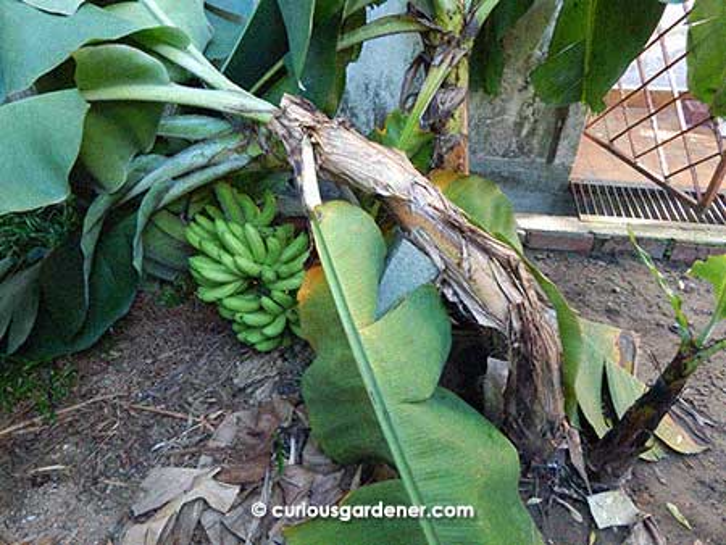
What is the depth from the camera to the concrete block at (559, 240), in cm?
154.3
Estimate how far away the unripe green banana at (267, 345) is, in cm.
112.4
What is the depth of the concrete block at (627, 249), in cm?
154.5
